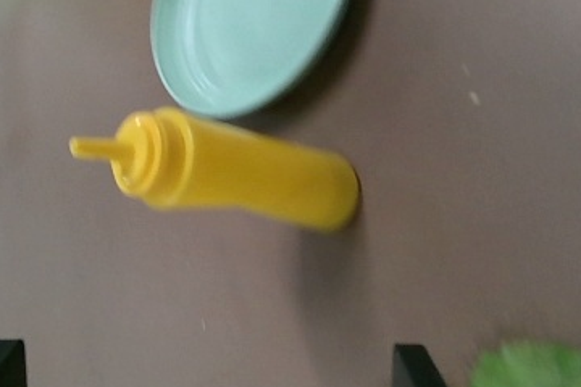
If someone accidentally deleted half the image and the yellow squeeze bottle seen at (175, 158) vanished, which half went, left or right?
(A) right
(B) left
B
Measured horizontally, which side edge of the photo is a longer distance from the yellow squeeze bottle seen at (175, 158): right or left?
(A) right
(B) left
A
